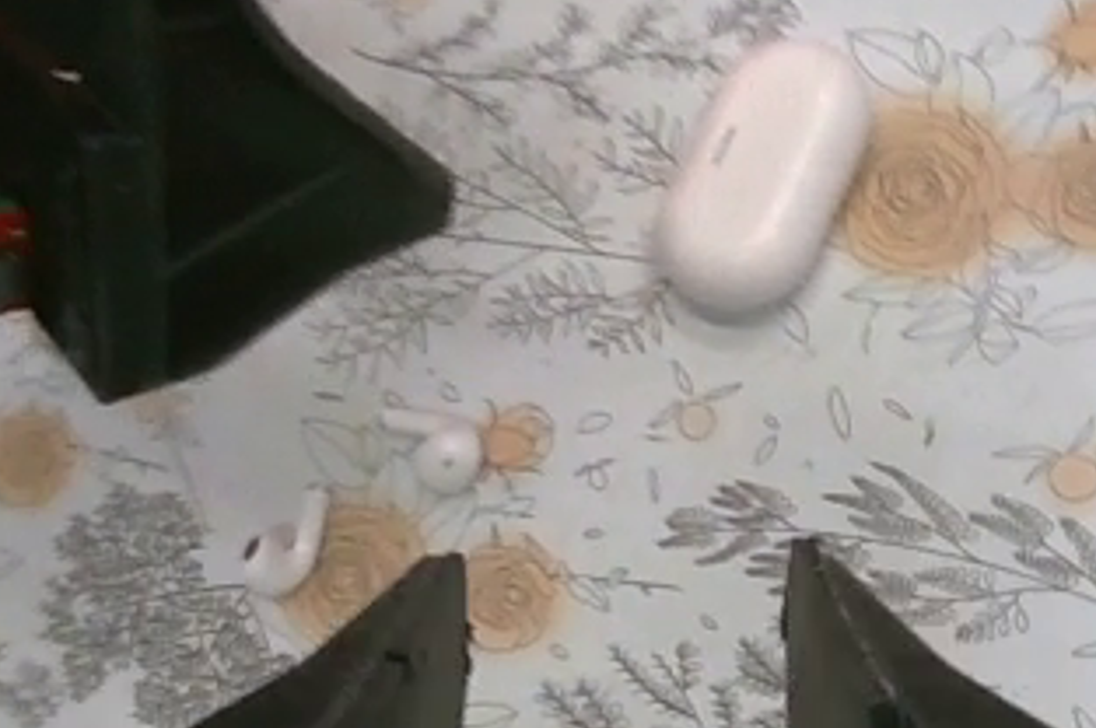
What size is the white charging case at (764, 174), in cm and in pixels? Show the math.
Physical size ≈ 6.9 cm
Edges: (706, 311), (821, 44)
Size in pixels = √((821 - 706)² + (311 - 44)²) = 291 px
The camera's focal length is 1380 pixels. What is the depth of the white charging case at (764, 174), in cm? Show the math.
Depth = focal length · physical size / size in pixels = 1380 · 6.9 / 291 = 32.7 cm
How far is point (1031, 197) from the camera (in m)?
0.33
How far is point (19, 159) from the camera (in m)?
0.22
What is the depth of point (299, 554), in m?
0.35
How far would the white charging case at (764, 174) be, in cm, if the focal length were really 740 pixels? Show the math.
Depth = focal length · physical size / size in pixels = 740 · 6.9 / 291 = 17.5 cm
